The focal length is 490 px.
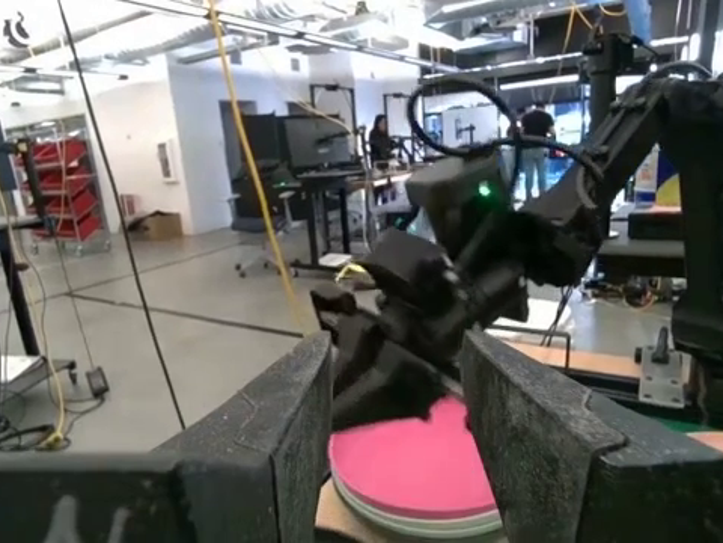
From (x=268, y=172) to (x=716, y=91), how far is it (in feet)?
13.756

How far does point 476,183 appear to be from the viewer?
34.3 centimetres

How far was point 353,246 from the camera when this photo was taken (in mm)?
4953

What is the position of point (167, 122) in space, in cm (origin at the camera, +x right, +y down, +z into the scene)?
(-243.7, -186.8, 609.1)

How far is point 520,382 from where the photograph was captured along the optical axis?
0.253 ft

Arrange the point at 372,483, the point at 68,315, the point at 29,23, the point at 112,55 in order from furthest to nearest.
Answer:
the point at 112,55 → the point at 29,23 → the point at 68,315 → the point at 372,483

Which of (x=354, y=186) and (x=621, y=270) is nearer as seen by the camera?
(x=621, y=270)

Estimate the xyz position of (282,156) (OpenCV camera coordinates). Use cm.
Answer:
(-70.3, -102.2, 432.4)

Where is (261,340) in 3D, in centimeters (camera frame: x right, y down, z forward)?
(-65.9, 45.0, 319.0)

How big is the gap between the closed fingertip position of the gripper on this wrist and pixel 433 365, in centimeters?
22.1

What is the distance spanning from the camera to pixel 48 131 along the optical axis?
573.6cm

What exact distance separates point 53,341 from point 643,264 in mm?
3737

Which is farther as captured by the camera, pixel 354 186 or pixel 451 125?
pixel 451 125

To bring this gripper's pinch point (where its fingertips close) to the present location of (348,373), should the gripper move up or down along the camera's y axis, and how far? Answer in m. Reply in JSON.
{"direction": "down", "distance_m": 0.050}

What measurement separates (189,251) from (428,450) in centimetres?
576.2

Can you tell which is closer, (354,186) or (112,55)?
(354,186)

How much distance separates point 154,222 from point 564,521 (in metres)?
6.923

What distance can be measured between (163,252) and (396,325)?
6003 millimetres

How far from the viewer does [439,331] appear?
0.328 meters

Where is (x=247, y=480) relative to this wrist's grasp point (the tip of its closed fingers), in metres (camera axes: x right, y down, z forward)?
(-0.021, 0.002, -0.058)

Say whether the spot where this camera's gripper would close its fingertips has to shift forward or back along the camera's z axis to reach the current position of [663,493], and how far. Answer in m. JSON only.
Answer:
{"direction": "back", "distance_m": 0.064}

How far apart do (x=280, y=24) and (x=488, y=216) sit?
18.502ft

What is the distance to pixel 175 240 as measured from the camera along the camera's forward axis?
6389 mm

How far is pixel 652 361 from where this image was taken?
0.729 metres

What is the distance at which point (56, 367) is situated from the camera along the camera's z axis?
8.793ft

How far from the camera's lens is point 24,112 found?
561.1 centimetres

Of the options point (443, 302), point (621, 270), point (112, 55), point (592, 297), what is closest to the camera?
point (443, 302)
